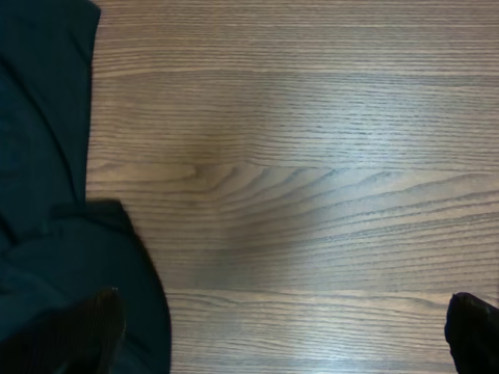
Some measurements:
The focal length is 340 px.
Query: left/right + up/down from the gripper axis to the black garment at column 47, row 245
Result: left 22.7 cm and down 11.6 cm
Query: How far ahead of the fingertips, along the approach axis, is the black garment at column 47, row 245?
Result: about 18.8 cm
